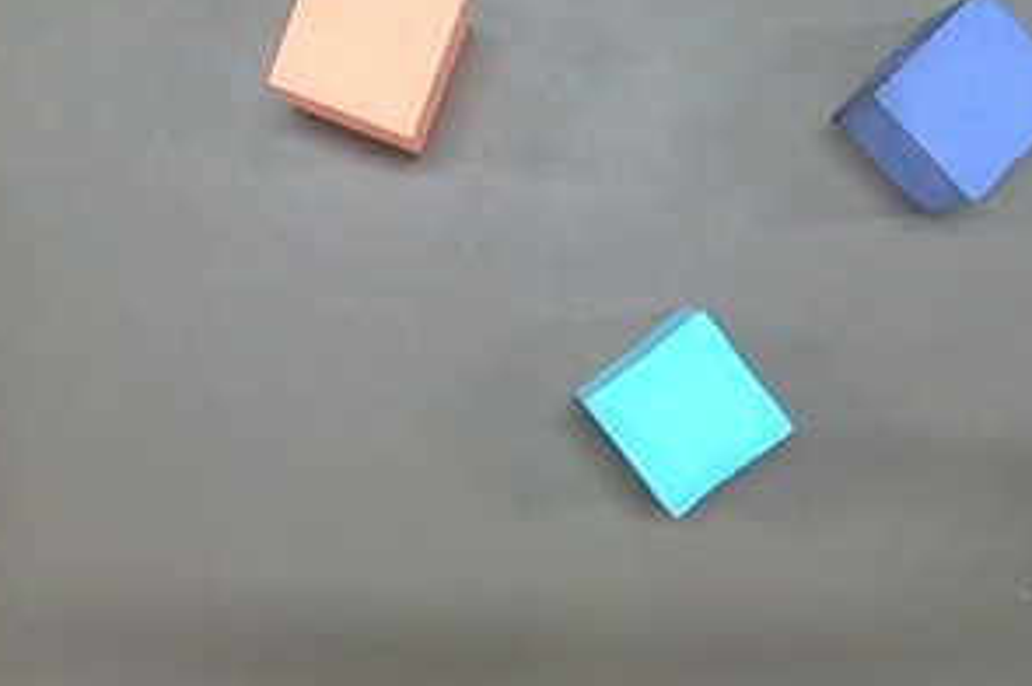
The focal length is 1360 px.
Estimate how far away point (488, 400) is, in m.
0.60
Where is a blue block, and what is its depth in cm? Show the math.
Pixel: (683, 407)
Endpoints: (637, 348), (732, 473)
Size in the image = sqrt((732 - 637)^2 + (473 - 348)^2) = 157 px
Physical size: about 6.3 cm
Depth = focal length * physical size / size in the image = 1360 * 6.3 / 157 = 54.6 cm
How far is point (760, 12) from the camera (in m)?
0.57
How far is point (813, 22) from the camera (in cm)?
57.3
